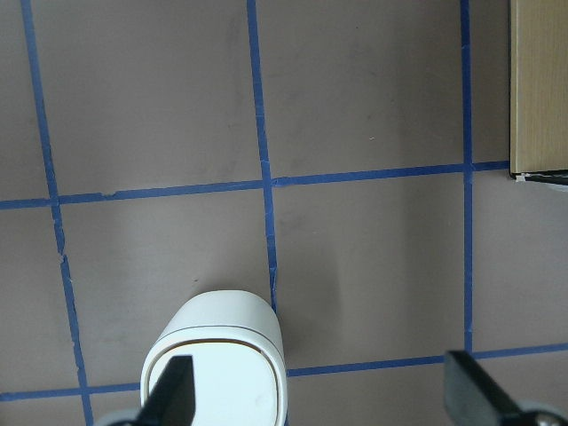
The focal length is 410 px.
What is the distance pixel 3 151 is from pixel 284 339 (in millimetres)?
387

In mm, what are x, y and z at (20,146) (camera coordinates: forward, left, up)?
(453, 298, 71)

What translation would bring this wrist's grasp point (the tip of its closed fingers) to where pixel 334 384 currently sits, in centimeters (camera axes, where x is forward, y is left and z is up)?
(35.6, -4.6, -15.9)

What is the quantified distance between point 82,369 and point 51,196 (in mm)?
214

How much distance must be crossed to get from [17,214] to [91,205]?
8.4cm

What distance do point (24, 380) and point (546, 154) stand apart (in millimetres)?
675

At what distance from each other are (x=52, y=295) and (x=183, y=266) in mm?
158

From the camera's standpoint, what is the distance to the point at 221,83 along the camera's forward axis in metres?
0.455

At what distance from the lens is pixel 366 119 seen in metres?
0.468

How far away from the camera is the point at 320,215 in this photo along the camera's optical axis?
483 mm

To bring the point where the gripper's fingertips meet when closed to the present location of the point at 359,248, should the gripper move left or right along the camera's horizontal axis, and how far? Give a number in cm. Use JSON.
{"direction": "right", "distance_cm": 7.4}

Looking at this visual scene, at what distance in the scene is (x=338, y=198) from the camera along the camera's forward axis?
480mm

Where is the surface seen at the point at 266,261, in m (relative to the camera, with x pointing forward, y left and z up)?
(0.489, 0.027, -0.061)

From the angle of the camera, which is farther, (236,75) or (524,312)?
(524,312)

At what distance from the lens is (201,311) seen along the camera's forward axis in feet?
1.370

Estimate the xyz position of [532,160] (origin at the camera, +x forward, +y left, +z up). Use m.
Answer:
(0.468, -0.279, 0.057)

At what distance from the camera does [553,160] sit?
0.468m

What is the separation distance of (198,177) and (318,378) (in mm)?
288

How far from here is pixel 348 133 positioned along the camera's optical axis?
47.0 cm

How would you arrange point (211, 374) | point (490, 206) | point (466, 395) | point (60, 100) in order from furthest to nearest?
1. point (490, 206)
2. point (60, 100)
3. point (211, 374)
4. point (466, 395)

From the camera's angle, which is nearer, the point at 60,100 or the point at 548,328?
the point at 60,100

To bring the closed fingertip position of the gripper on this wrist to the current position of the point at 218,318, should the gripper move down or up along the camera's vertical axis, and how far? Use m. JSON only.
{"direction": "down", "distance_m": 0.044}

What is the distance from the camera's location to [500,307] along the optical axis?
0.509 metres

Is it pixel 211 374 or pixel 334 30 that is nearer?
pixel 211 374

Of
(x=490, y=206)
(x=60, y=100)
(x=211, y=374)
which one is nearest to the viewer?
(x=211, y=374)

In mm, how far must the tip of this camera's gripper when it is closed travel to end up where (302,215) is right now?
327

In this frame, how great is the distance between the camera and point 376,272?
19.53 inches
